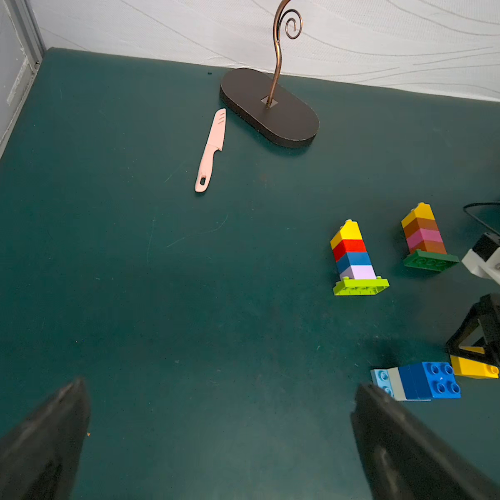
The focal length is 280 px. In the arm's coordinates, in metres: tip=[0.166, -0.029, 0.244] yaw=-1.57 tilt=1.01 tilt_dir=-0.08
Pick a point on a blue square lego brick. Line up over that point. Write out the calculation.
Blue square lego brick: at (433, 376)
Spot straight below the gripper: (193, 413)
Error right in the picture ≈ 0.244 m
Error up in the picture ≈ 0.030 m
Picture right, in the arm's axes = (cos(yaw), sin(yaw)) = (cos(-1.57), sin(-1.57)) = (0.001, -1.000)
Picture up, in the arm's axes = (-sin(yaw), cos(yaw)) = (1.000, 0.001)
Move = error right × picture right + error up × picture up = 0.244 × (0.001, -1.000) + 0.030 × (1.000, 0.001) = (0.030, -0.244) m
Target = tip + move = (0.166, -0.029) + (0.030, -0.244) = (0.196, -0.273) m
Length of the move = √(0.030² + (-0.244)²) = 0.246 m
Already lined up (within 0.02 m)? 0.246 ≥ 0.02, so no
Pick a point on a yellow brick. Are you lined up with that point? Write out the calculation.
Yellow brick: at (349, 230)
Spot straight below the gripper: (193, 413)
Error right in the picture ≈ 0.213 m
Error up in the picture ≈ 0.213 m
Picture right, in the arm's axes = (cos(yaw), sin(yaw)) = (cos(-1.57), sin(-1.57)) = (0.001, -1.000)
Picture up, in the arm's axes = (-sin(yaw), cos(yaw)) = (1.000, 0.001)
Move = error right × picture right + error up × picture up = 0.213 × (0.001, -1.000) + 0.213 × (1.000, 0.001) = (0.213, -0.213) m
Target = tip + move = (0.166, -0.029) + (0.213, -0.213) = (0.379, -0.242) m
Length of the move = √(0.213² + (-0.213)²) = 0.301 m
Lined up (within 0.02 m)? 0.301 ≥ 0.02, so no
